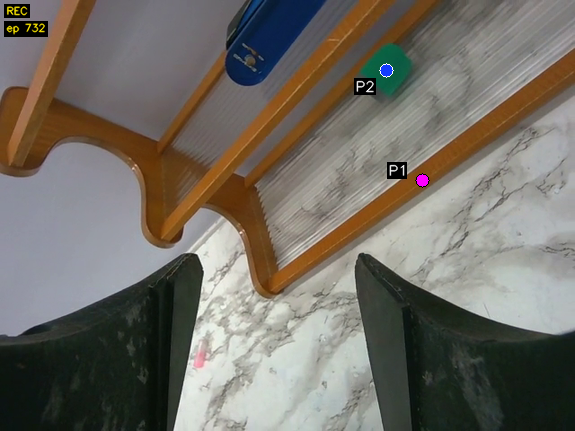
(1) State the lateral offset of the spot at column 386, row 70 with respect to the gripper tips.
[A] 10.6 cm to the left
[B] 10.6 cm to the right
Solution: [B]
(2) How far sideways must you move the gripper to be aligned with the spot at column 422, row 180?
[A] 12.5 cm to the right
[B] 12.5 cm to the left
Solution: [A]
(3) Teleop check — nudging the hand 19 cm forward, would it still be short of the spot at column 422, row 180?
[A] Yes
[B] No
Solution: [B]
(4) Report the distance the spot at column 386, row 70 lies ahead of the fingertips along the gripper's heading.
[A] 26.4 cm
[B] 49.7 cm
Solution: [A]
